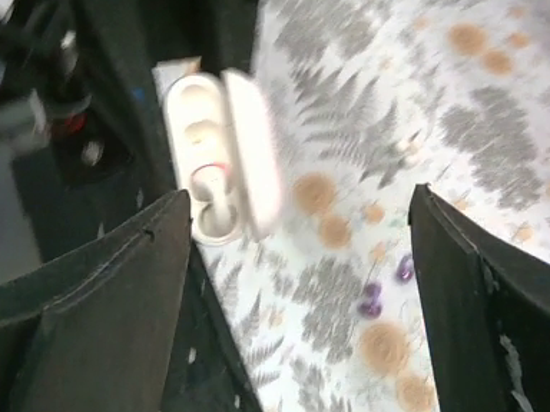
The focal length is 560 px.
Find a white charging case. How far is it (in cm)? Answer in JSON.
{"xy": [216, 120], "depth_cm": 21.7}
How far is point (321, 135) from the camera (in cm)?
55.0
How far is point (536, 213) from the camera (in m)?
0.511
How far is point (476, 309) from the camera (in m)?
0.093
